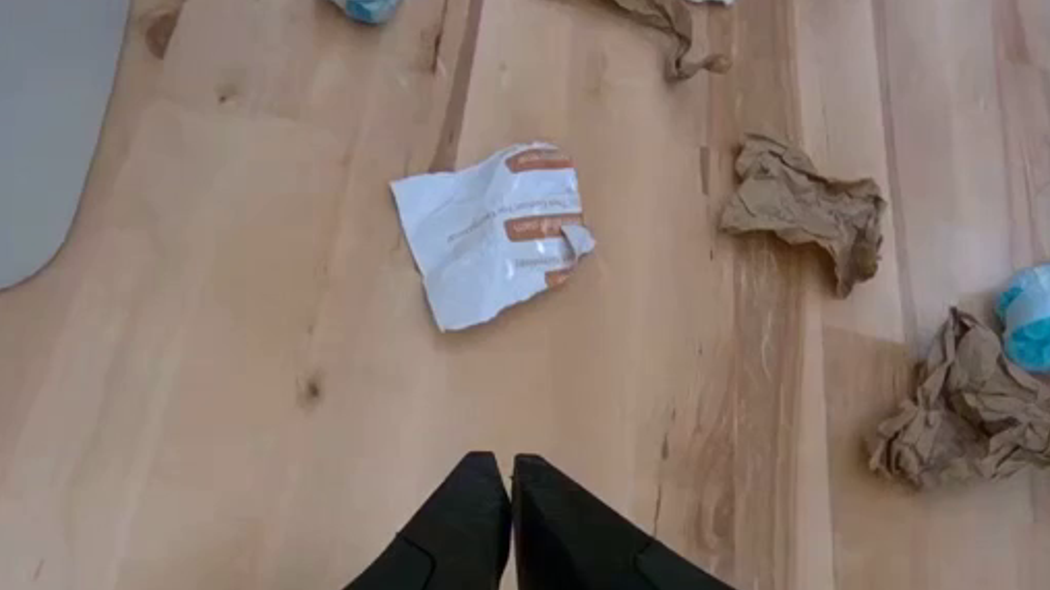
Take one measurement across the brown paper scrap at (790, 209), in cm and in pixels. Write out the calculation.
Real span ≈ 6.9 cm
Opposite edges: (740, 188), (879, 247)
Span in the image = √((879 - 740)² + (247 - 188)²) = 151 px
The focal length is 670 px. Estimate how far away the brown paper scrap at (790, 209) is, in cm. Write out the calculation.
Depth = focal length × real span / span in the image = 670 × 6.9 / 151 = 30.6 cm
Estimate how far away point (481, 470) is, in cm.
10.0
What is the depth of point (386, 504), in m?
0.243
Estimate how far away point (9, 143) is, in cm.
25.7
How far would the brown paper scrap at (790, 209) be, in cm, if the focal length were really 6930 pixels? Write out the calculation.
Depth = focal length × real span / span in the image = 6930 × 6.9 / 151 = 316.7 cm
